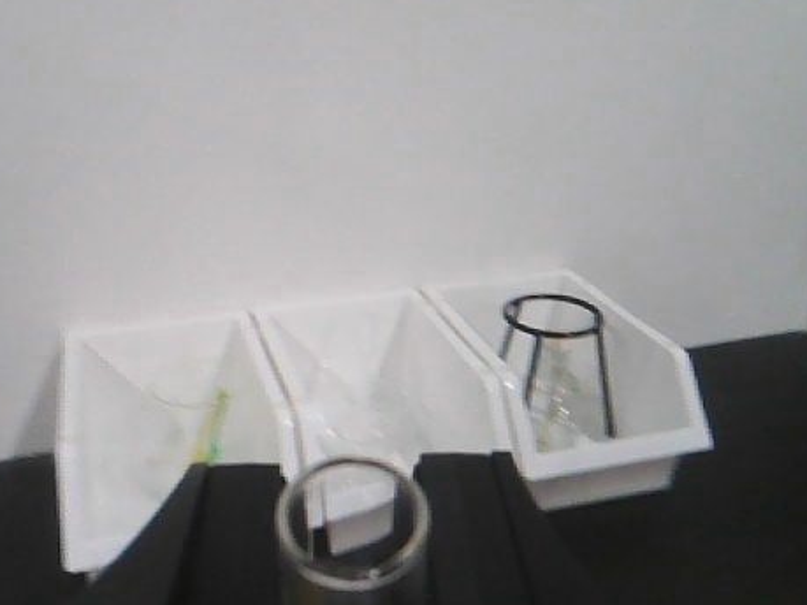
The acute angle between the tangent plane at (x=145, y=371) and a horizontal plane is 85 degrees.
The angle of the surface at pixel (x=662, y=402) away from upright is 7 degrees.
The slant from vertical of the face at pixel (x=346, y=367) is 5 degrees.
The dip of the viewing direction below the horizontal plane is 25 degrees.
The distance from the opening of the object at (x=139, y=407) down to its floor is 98 millimetres.
